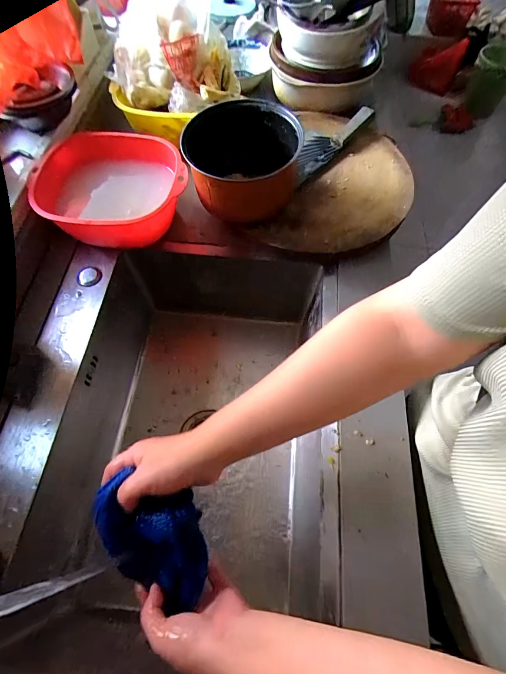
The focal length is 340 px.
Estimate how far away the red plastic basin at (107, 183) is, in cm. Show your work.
Opposite edges: (27, 188), (186, 188)
Actual span ~ 26.5 cm
Span in the image = 186 - 27 = 159 px
Depth = focal length * actual span / span in the image = 340 * 26.5 / 159 = 56.7 cm
